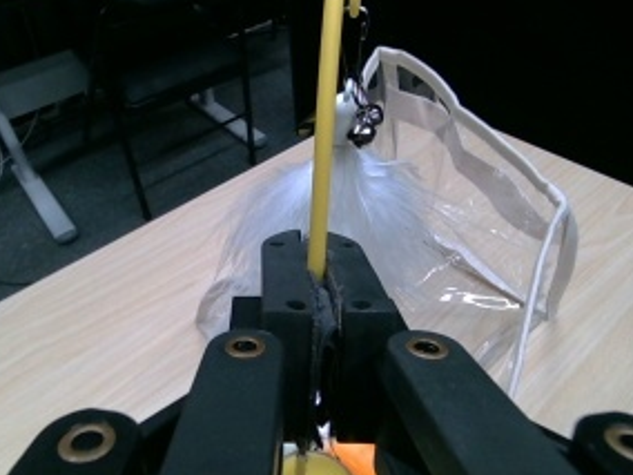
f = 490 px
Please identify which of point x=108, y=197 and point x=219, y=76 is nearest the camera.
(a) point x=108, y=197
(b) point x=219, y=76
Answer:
(b)
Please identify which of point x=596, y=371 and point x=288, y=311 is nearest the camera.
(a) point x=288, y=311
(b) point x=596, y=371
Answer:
(a)
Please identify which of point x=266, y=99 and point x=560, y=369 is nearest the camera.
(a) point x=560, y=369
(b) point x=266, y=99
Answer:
(a)
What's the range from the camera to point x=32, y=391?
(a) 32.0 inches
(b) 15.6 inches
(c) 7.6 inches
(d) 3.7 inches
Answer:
(b)
